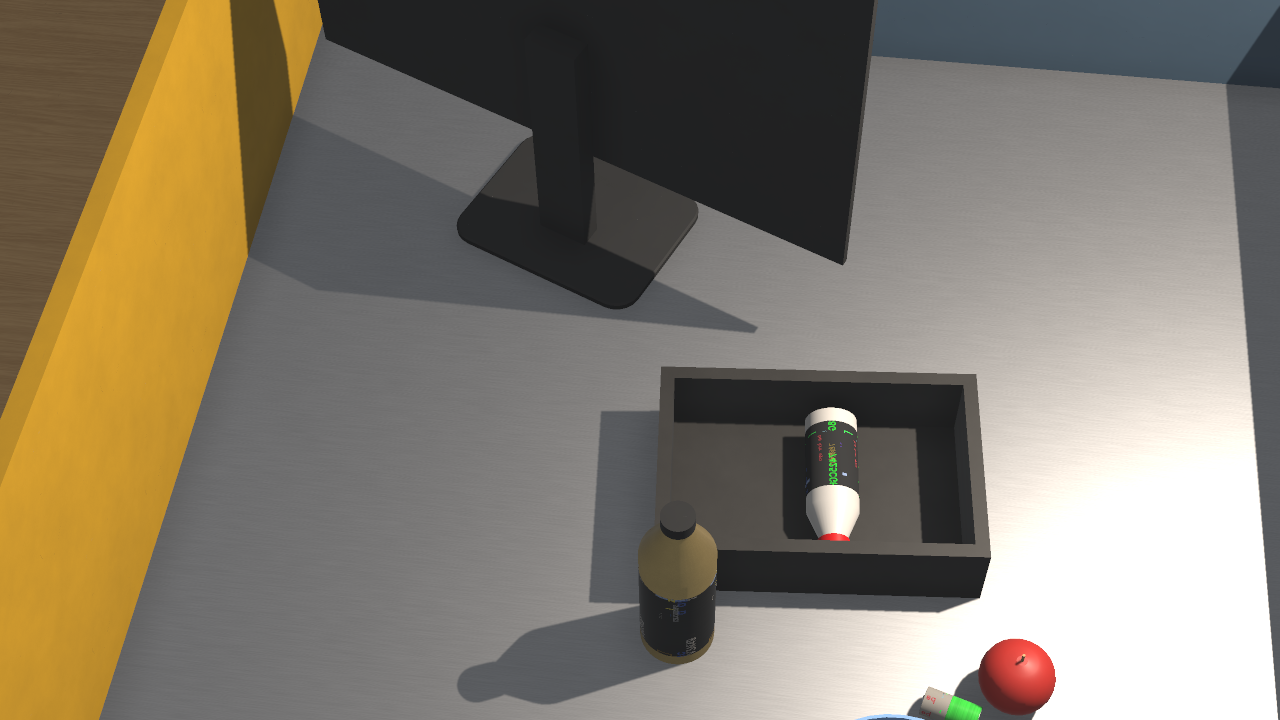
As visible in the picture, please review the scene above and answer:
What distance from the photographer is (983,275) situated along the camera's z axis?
1.934 meters

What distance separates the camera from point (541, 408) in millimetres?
1843

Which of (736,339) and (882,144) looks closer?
(736,339)

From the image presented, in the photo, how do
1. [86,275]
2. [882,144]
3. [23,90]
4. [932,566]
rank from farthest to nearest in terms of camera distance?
[23,90] > [882,144] > [932,566] > [86,275]

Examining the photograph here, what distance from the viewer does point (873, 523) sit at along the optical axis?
5.763ft

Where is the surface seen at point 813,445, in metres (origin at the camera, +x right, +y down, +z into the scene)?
(0.164, 0.081, 1.759)

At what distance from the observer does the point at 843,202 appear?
1718 millimetres

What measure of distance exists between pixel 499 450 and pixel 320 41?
0.612 meters

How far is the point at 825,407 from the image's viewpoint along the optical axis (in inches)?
70.88

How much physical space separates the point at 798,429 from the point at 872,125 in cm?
41.9

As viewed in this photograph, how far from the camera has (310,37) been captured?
6.960ft

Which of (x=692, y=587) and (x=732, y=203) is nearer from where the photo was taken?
(x=692, y=587)

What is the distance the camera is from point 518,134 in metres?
2.059

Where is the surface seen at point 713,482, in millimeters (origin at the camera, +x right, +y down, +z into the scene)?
(71, 118, 1786)

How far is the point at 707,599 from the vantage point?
1.602 m

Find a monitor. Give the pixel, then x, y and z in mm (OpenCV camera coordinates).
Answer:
(645, 110), at (5, -238, 1775)

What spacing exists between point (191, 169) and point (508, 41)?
32.8cm

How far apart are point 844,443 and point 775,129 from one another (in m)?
0.303
